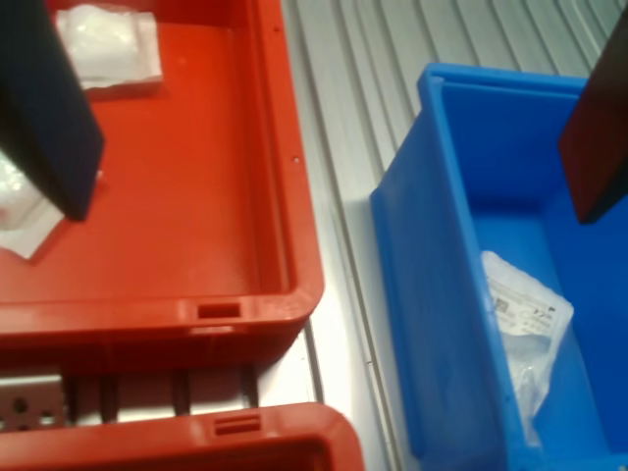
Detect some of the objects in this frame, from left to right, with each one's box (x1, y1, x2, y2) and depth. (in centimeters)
1. red plastic bin: [0, 0, 323, 374]; 39.5 cm
2. red plastic bin: [0, 403, 364, 471]; 27.8 cm
3. metal bracket with holes: [0, 368, 66, 433]; 30.0 cm
4. white plastic package: [0, 149, 64, 258]; 36.9 cm
5. white plastic package: [57, 4, 162, 88]; 41.5 cm
6. blue plastic bin: [371, 65, 628, 471]; 43.2 cm
7. white plastic package: [482, 251, 573, 445]; 38.7 cm

